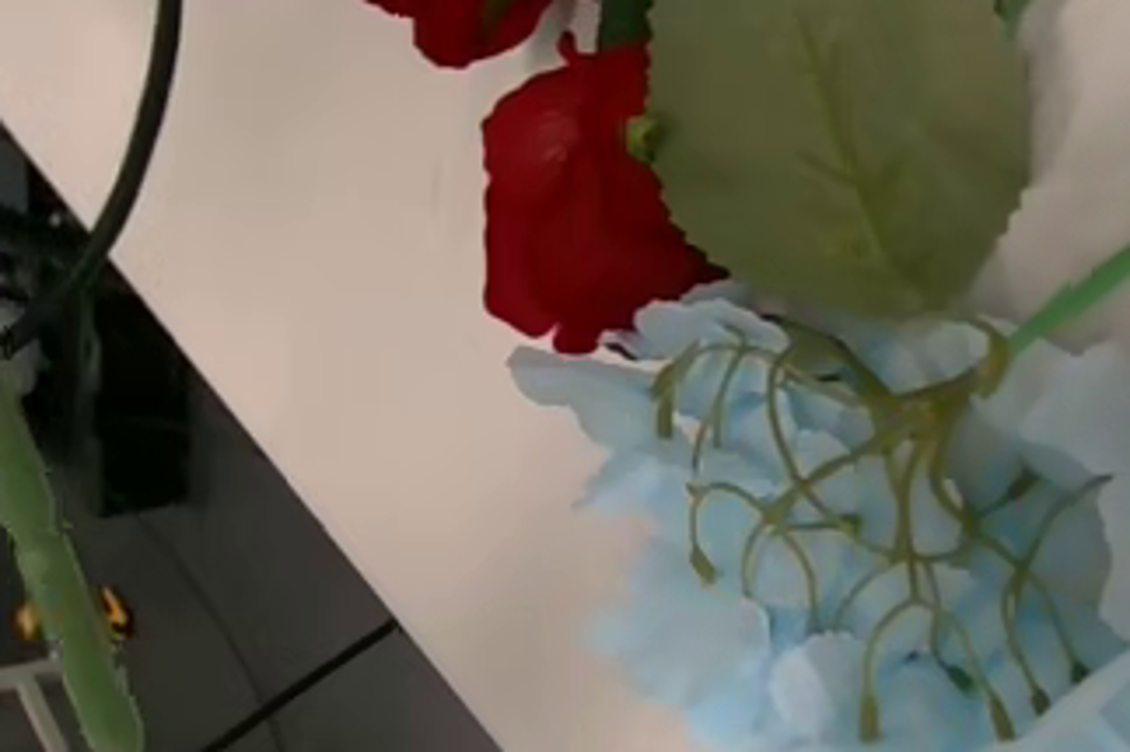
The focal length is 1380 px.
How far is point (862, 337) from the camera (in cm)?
30.1
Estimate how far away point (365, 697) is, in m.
2.293
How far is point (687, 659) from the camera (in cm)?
29.2
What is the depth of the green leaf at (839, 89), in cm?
30.3
